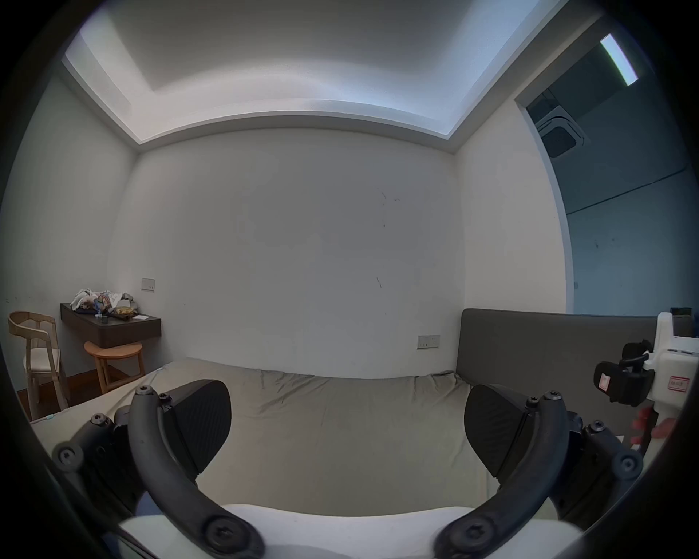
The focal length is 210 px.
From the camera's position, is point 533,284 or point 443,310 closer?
point 533,284

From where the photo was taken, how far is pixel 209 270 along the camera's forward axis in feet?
4.004

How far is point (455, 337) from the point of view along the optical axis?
1378mm

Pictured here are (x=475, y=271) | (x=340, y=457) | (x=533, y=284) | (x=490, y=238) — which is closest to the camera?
(x=340, y=457)

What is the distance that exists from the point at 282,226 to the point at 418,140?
1.330 meters

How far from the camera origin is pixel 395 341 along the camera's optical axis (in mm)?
1330

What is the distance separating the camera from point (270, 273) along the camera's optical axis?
127.2 centimetres

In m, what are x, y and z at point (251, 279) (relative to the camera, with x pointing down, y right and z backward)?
(-0.006, -0.638, -1.254)

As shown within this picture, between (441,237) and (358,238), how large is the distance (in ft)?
2.071

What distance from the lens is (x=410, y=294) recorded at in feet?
4.478

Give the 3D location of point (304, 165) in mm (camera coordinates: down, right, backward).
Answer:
(-845, -331, -1348)

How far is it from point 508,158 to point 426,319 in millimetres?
1231

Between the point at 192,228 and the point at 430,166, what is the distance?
6.328 feet

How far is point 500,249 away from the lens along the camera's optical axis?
1.063 m

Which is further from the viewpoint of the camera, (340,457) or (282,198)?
(282,198)

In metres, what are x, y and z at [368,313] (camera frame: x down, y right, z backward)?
(0.215, 0.119, -1.323)

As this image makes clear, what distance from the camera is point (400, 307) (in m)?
1.350

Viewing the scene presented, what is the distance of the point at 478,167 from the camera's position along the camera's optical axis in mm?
1211

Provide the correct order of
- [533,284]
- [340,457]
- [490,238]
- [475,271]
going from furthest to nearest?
1. [475,271]
2. [490,238]
3. [533,284]
4. [340,457]

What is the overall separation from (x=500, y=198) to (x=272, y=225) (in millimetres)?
1510

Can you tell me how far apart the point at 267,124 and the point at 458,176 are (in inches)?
65.46

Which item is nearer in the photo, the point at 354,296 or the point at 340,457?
the point at 340,457

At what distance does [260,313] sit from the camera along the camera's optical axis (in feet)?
4.087
